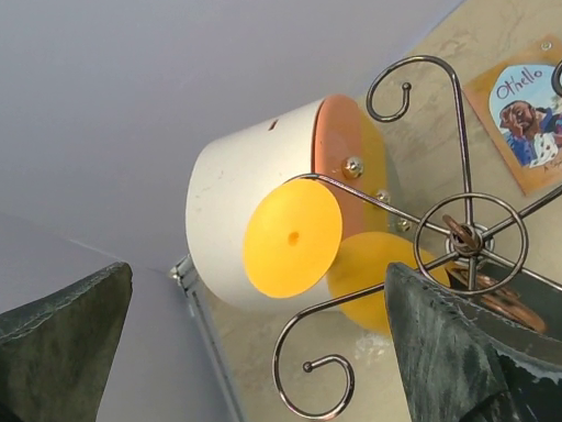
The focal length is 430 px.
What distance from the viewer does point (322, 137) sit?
399 millimetres

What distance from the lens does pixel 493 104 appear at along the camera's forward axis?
57.8 cm

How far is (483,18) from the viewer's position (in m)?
0.65

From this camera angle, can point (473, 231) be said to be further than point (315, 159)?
No

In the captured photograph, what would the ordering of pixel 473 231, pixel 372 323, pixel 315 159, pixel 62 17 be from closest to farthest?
pixel 473 231, pixel 372 323, pixel 315 159, pixel 62 17

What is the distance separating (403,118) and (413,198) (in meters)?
0.14

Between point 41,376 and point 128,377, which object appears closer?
point 41,376

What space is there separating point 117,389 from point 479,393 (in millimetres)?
562

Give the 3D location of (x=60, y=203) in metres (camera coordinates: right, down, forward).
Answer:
(-0.331, -0.011, 0.637)

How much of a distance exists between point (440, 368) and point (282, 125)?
0.37m

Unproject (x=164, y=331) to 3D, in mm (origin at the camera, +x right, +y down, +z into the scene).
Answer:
(-192, 197, 704)

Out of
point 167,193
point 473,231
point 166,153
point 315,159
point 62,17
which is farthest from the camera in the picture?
point 167,193

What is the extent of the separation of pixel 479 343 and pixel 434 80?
0.65 m

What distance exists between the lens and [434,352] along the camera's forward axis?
0.10 metres

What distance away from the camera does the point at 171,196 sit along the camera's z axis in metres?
0.72

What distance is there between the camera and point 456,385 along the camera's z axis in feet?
0.30

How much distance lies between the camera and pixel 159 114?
2.012 ft

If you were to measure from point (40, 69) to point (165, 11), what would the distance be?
0.550 feet

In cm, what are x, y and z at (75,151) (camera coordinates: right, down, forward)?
(-28.9, -8.4, 59.4)

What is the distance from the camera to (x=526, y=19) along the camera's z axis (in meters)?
0.60

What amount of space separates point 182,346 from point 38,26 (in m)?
0.51

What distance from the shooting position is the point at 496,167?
55.0cm

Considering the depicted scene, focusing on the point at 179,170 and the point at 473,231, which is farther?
the point at 179,170
